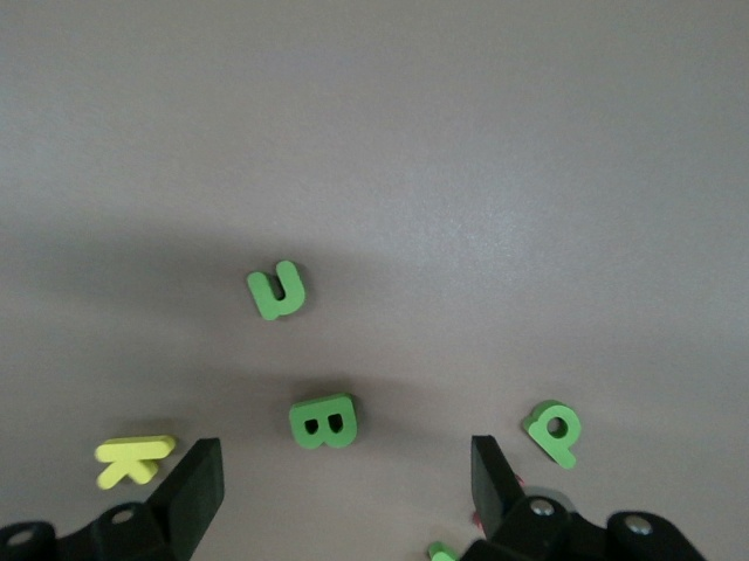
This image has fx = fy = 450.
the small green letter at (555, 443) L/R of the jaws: right
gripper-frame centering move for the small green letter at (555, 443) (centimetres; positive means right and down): (10.2, 2.9)
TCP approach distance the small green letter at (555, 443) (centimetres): 6.0
